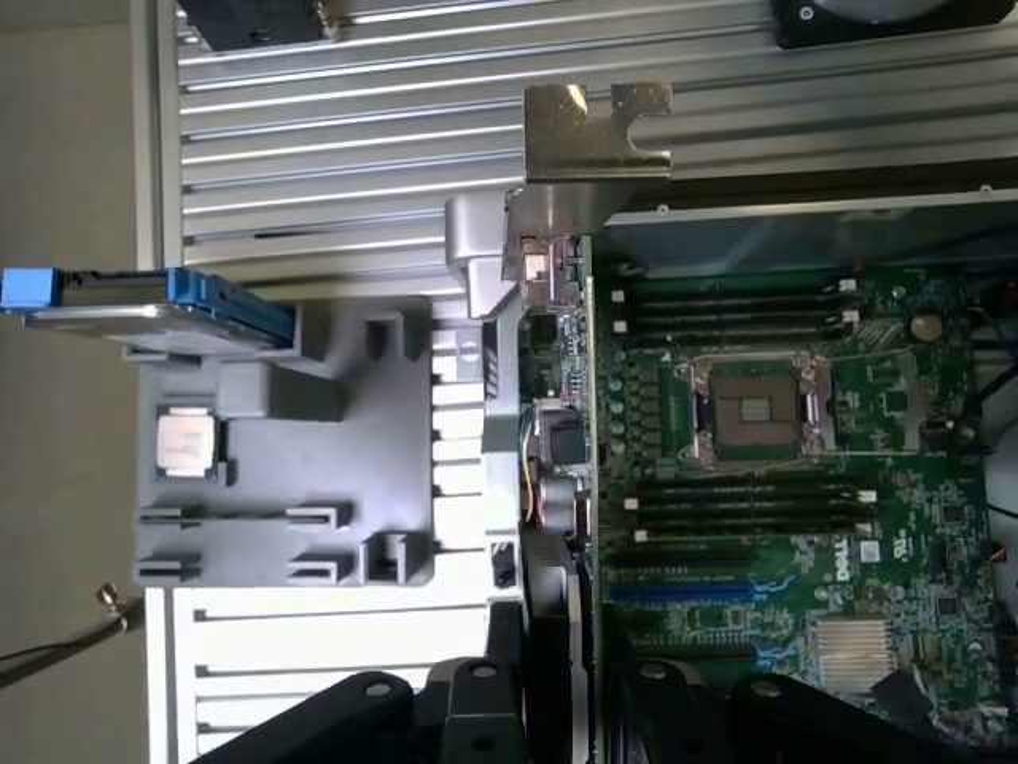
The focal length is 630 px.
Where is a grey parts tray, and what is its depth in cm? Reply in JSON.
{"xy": [312, 497], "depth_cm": 44.7}
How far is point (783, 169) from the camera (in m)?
0.448
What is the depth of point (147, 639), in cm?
44.7
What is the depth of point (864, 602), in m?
0.400
